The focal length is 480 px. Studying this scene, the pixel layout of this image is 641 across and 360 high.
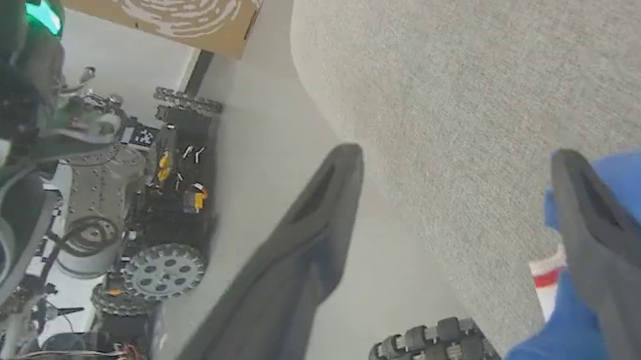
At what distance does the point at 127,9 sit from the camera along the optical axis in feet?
4.646

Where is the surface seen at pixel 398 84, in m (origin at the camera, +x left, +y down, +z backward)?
(-0.043, -0.054, -0.268)

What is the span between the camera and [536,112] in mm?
174

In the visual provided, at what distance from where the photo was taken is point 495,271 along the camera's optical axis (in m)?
0.198

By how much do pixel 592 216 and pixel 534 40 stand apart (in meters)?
0.121

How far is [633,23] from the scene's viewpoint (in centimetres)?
13.6

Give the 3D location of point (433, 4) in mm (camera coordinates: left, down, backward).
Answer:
(-58, -93, -242)

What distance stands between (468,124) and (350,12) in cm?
16.2

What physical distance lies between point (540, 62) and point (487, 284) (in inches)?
3.83

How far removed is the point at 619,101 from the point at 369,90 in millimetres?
175

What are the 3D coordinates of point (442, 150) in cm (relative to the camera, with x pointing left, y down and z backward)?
(-5.8, -1.4, -22.9)

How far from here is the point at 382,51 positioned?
28.8cm

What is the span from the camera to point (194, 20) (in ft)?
4.851

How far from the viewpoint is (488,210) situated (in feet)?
0.656

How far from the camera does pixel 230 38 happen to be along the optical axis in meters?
1.534

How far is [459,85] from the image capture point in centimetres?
21.8

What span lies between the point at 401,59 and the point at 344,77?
0.237ft
